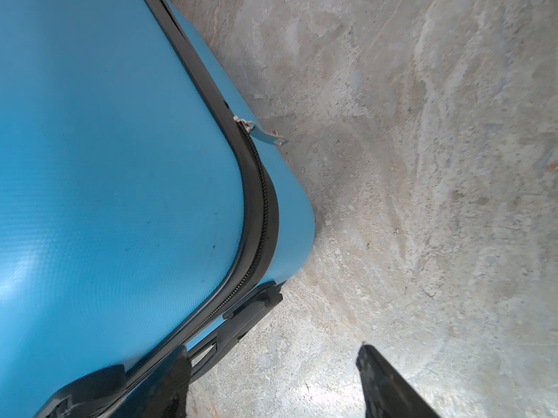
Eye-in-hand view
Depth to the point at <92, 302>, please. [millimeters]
Approximately 70mm.

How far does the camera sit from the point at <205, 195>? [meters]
Approximately 0.097m.

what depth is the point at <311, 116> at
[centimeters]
Approximately 23.1cm.

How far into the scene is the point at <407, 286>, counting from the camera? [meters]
Approximately 0.173m.

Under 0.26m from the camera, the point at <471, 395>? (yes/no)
Yes.

